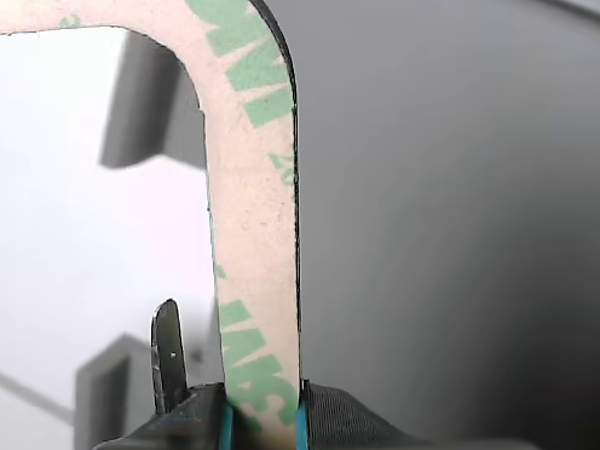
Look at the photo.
Query: Point (22, 122) from the gray box at pixel (494, 246), distance? In cm, please. No need to be exact.
Result: 21
Query: For this image, determine the depth of the gray box at pixel (494, 246). In cm, please. No need to be exact.
Result: 23
Query: Along the viewing direction, how far away is point (576, 0)? In cm, please. No need to be exact.
Result: 19
Query: Of the two, point (73, 155) and point (531, 67), which one is farther back?
Result: point (73, 155)
Query: What distance separates point (22, 122) from the camera? In cm, please. No need to be exact.
Result: 33
